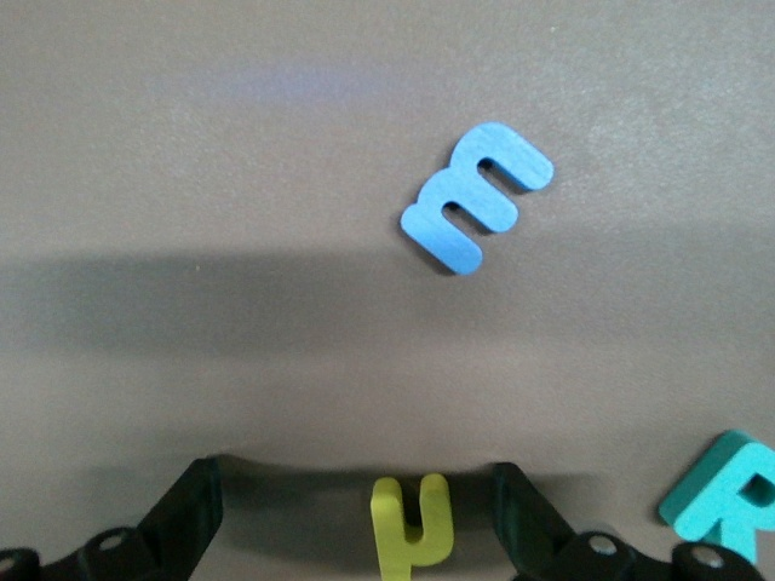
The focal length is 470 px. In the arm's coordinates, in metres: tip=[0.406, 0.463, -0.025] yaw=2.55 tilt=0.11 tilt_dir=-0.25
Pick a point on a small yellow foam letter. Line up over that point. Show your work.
Small yellow foam letter: pixel (405, 545)
Going straight down, the gripper lands at: (359, 462)
Offset right in the image ≈ 0.018 m
Offset up in the image ≈ -0.010 m
Image right, in the arm's axes = (cos(yaw), sin(yaw)) = (cos(2.55), sin(2.55)) = (-0.830, 0.558)
Image up, in the arm's axes = (-sin(yaw), cos(yaw)) = (-0.558, -0.830)
Move = offset right × image right + offset up × image up = 0.018 × (-0.830, 0.558) + (-0.010) × (-0.558, -0.830) = (-0.009, 0.018) m
Target = tip + move = (0.406, 0.463) + (-0.009, 0.018) = (0.397, 0.481) m
Length of the move = √((-0.009)² + 0.018²) = 0.02012 m
Lined up before the move (within 0.02 m)? 0.02012 ≥ 0.02, so no
